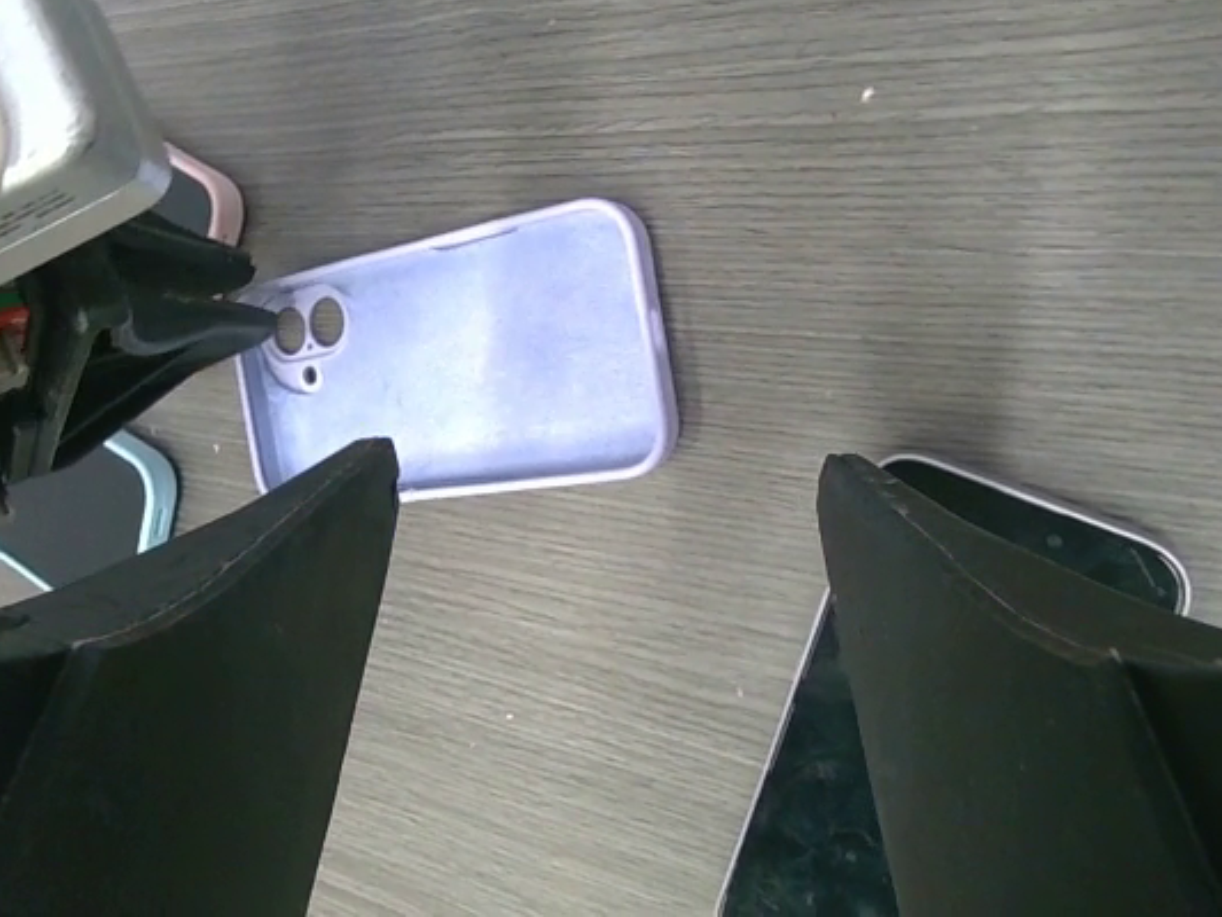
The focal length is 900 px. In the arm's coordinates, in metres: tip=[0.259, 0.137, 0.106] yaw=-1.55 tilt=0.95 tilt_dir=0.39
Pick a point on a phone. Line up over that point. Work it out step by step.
Phone: at (808, 858)
Where the gripper would land: (770, 431)
Error right in the image ≈ 0.012 m
Error up in the image ≈ -0.106 m
Image right, in the arm's axes = (cos(yaw), sin(yaw)) = (cos(-1.55), sin(-1.55)) = (0.021, -1.000)
Image up, in the arm's axes = (-sin(yaw), cos(yaw)) = (1.000, 0.021)
Move = error right · image right + error up · image up = 0.012 · (0.021, -1.000) + (-0.106) · (1.000, 0.021) = (-0.106, -0.014) m
Goal = tip + move = (0.259, 0.137) + (-0.106, -0.014) = (0.153, 0.123) m
Length of the move = √((-0.106)² + (-0.014)²) = 0.107 m
Already lined up (within 0.02 m)? 0.107 ≥ 0.02, so no
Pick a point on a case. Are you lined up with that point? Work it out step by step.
Case: at (503, 345)
Where the gripper would land: (770, 431)
Error right in the image ≈ -0.082 m
Error up in the image ≈ 0.023 m
Image right, in the arm's axes = (cos(yaw), sin(yaw)) = (cos(-1.55), sin(-1.55)) = (0.021, -1.000)
Image up, in the arm's axes = (-sin(yaw), cos(yaw)) = (1.000, 0.021)
Move = error right · image right + error up · image up = -0.082 · (0.021, -1.000) + 0.023 · (1.000, 0.021) = (0.021, 0.082) m
Goal = tip + move = (0.259, 0.137) + (0.021, 0.082) = (0.280, 0.219) m
Length of the move = √(0.021² + 0.082²) = 0.085 m
Lined up (within 0.02 m)? 0.085 ≥ 0.02, so no
